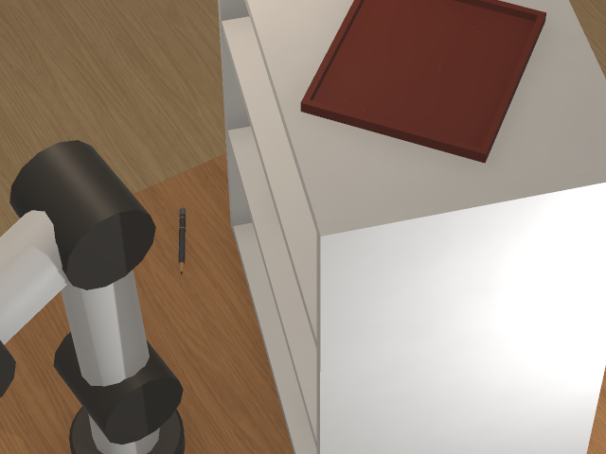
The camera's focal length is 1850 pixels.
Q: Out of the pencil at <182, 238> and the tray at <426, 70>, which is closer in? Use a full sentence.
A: In the depth comparison of the pencil at <182, 238> and the tray at <426, 70>, the closer one is the tray.
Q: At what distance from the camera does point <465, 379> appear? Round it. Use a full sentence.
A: By my estimate, point <465, 379> is 6 feet from the camera.
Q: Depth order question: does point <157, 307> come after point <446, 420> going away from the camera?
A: yes
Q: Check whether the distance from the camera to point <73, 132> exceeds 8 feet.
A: yes
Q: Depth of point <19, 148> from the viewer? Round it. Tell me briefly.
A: Looking through the camera, point <19, 148> is about 11 feet away.
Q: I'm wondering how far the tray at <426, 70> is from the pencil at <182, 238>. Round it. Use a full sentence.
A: From the pencil at <182, 238> to the tray at <426, 70> it is 2 feet.
